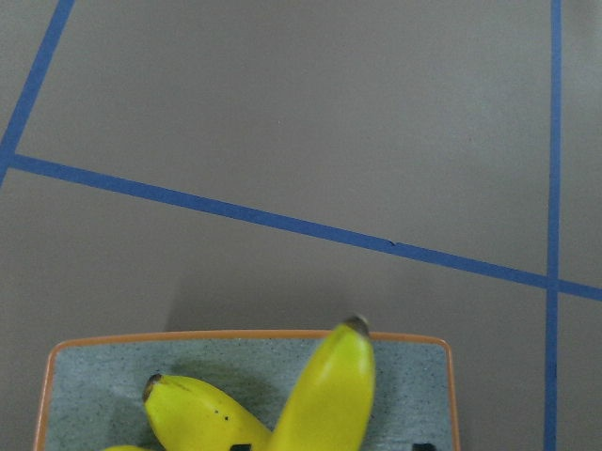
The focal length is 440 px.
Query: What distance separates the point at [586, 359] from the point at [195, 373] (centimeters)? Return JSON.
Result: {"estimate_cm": 29.4}
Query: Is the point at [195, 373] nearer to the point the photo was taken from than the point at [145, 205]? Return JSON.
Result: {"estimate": true}
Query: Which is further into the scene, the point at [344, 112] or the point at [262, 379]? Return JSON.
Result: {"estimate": "point at [344, 112]"}
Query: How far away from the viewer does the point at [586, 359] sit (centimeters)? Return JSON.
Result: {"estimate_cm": 33.2}
